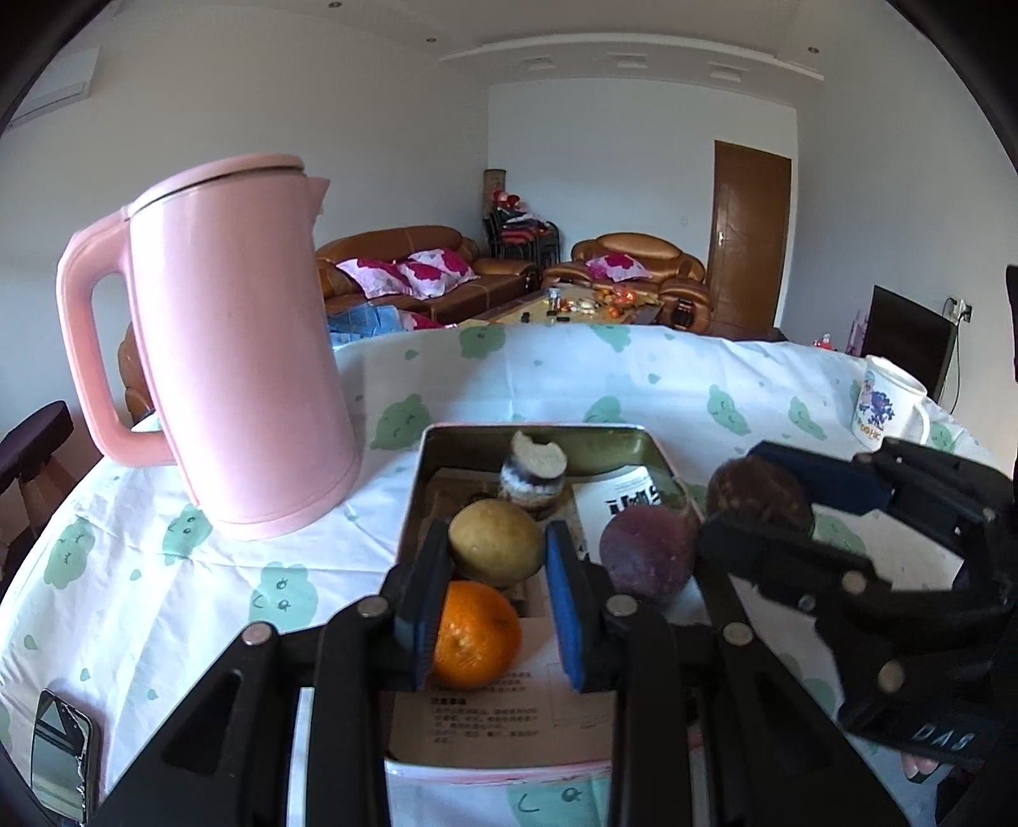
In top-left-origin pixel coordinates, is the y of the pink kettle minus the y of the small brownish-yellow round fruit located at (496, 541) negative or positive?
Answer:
negative
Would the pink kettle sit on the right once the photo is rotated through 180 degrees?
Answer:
yes
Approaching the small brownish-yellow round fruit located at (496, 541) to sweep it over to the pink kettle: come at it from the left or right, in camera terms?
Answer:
right
